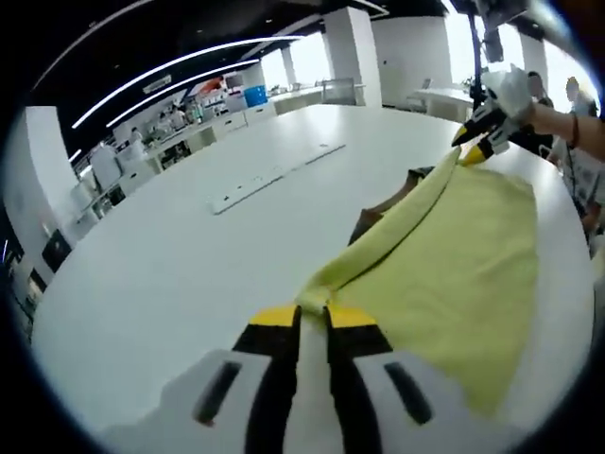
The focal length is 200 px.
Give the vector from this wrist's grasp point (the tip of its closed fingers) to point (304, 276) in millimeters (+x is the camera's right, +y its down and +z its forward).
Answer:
(-2, -4, 53)

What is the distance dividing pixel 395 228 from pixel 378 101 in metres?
4.684

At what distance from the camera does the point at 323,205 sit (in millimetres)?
252

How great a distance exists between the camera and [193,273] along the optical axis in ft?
0.666

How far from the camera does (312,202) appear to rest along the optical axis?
262 mm

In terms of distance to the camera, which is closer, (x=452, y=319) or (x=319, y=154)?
(x=452, y=319)

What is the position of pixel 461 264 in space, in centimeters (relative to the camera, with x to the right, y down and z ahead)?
(14.0, 3.6, 14.5)

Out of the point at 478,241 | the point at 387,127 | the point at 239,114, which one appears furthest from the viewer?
the point at 239,114

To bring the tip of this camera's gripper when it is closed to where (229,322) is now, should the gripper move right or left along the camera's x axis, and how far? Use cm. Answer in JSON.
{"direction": "left", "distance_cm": 6.8}

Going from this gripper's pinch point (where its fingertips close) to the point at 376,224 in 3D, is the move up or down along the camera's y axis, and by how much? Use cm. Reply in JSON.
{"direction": "up", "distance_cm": 5.1}

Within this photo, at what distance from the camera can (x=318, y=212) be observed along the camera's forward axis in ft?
0.805

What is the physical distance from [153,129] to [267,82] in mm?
3847

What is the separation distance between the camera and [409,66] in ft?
9.917

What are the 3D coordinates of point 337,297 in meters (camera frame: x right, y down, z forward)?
(0.022, 0.057, 0.152)

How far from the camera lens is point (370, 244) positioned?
0.553 feet

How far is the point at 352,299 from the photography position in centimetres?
14.8

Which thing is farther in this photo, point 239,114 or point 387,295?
point 239,114

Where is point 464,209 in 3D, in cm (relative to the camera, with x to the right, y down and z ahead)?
(19.0, -1.9, 19.3)

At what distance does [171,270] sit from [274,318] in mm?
200

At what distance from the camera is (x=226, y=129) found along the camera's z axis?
1.823 metres

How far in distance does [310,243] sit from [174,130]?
520.3 centimetres

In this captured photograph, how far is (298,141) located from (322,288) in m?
0.419

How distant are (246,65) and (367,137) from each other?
732.6 cm

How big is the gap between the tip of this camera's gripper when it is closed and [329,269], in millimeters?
41

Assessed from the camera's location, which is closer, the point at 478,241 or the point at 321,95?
the point at 478,241

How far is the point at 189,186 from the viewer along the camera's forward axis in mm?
414

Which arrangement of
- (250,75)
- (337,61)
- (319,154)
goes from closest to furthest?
(319,154), (337,61), (250,75)
